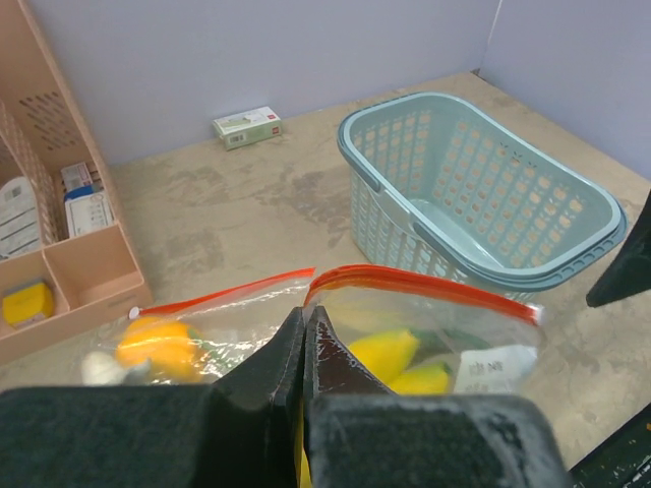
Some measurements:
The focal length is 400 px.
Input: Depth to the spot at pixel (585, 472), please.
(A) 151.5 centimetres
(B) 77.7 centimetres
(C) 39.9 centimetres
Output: C
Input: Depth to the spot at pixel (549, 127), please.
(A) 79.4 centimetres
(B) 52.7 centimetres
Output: A
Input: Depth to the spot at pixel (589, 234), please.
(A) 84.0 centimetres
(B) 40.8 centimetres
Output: B
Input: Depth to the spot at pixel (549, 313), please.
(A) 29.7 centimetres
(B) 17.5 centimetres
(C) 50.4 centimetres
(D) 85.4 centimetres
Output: C
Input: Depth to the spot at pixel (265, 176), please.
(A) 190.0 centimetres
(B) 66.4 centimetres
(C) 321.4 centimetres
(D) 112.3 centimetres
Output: B
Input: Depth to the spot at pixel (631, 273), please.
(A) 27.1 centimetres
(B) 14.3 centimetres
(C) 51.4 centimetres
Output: A
